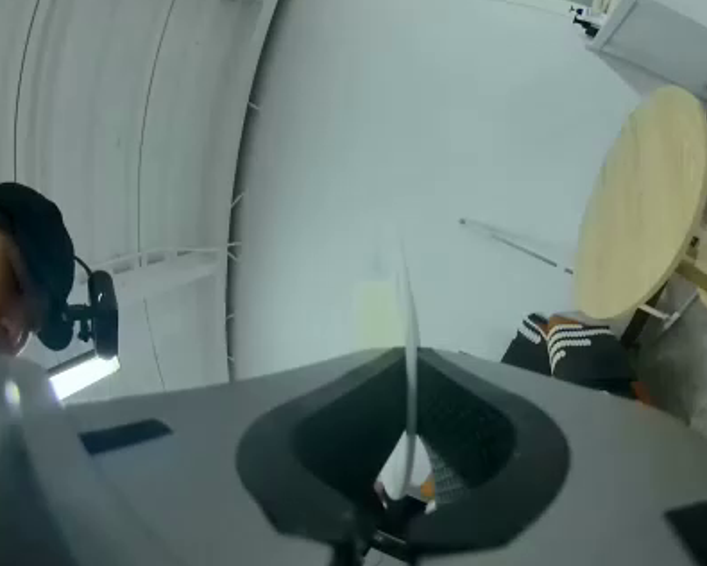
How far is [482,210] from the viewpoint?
44.82 inches

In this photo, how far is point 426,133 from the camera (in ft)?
3.73

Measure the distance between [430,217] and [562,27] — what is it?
3.782 ft

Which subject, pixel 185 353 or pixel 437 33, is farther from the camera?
pixel 185 353

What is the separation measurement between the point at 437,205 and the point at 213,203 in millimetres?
1557

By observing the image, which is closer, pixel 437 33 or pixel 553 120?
pixel 553 120

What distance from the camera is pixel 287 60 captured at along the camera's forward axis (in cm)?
138.5

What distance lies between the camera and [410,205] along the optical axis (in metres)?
1.31

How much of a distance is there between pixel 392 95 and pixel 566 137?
883 mm

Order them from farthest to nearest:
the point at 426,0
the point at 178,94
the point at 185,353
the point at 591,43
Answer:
the point at 185,353 → the point at 178,94 → the point at 426,0 → the point at 591,43

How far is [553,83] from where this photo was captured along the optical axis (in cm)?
75.4

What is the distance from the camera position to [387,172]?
131.3 centimetres

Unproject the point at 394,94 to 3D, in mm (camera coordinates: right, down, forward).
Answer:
(173, -946, 1142)

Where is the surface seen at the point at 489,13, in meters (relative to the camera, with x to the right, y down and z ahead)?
(0.580, -1.247, 0.756)

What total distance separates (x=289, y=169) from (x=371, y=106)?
0.67 metres

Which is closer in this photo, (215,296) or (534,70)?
(534,70)

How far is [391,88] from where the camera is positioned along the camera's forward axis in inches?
44.93

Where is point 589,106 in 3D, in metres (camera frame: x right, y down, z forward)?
(1.002, -0.730, 0.712)

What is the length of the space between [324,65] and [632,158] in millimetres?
1585

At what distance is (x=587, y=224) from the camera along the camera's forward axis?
62.1 cm

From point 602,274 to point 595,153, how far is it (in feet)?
2.55

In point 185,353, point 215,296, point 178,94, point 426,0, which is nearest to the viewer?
point 426,0

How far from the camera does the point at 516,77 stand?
0.83 m
